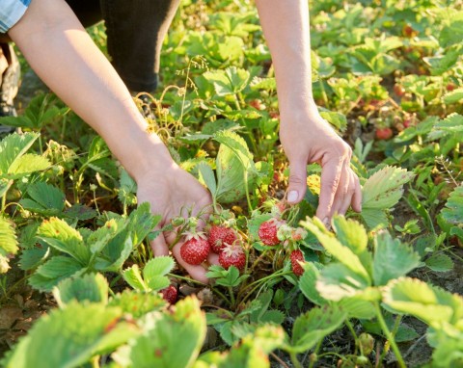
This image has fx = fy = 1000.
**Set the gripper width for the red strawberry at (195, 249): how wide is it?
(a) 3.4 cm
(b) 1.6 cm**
(a)

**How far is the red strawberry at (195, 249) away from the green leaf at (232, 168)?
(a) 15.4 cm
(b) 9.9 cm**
(a)

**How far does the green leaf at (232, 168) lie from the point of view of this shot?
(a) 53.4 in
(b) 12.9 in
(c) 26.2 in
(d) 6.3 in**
(a)

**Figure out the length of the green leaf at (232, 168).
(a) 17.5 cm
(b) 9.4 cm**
(b)

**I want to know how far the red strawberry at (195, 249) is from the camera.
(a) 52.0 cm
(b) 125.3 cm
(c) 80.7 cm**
(b)

